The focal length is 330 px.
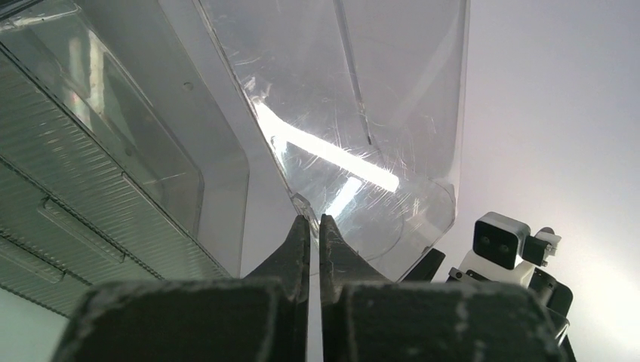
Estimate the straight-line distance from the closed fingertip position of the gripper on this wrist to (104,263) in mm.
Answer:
190

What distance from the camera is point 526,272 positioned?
0.301 metres

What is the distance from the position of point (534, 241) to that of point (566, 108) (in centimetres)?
31.6

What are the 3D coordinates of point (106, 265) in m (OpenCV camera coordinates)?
(-0.162, 0.062, 0.242)

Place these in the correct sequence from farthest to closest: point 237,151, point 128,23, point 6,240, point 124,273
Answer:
point 237,151 → point 128,23 → point 124,273 → point 6,240

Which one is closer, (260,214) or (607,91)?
(260,214)

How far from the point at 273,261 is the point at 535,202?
0.571m

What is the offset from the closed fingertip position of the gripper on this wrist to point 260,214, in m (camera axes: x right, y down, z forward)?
(-0.067, 0.018, 0.214)

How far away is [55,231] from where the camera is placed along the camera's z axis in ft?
0.696

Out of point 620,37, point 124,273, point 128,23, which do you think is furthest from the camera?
point 620,37

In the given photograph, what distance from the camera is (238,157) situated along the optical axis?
1.340 ft

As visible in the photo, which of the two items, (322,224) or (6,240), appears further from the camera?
(6,240)

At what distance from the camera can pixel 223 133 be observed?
1.279 feet

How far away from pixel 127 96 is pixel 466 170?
488mm

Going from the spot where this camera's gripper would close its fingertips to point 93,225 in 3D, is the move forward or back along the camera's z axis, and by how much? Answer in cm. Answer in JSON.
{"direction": "forward", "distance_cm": 6.3}

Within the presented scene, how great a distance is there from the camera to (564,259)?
528mm

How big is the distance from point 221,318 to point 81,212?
223 millimetres

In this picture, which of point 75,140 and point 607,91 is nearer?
point 75,140

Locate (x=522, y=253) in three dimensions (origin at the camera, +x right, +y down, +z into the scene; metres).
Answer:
(0.186, 0.065, 0.297)

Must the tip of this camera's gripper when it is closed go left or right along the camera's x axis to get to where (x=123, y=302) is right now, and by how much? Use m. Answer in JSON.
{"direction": "left", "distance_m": 0.019}

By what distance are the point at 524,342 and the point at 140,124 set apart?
375 millimetres

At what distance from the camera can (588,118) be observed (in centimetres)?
48.0

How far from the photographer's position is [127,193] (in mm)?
204

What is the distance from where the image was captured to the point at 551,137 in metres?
0.502

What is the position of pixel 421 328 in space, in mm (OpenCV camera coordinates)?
(10, 14, 31)

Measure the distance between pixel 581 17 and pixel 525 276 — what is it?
40.9 cm

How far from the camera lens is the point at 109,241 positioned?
0.225m
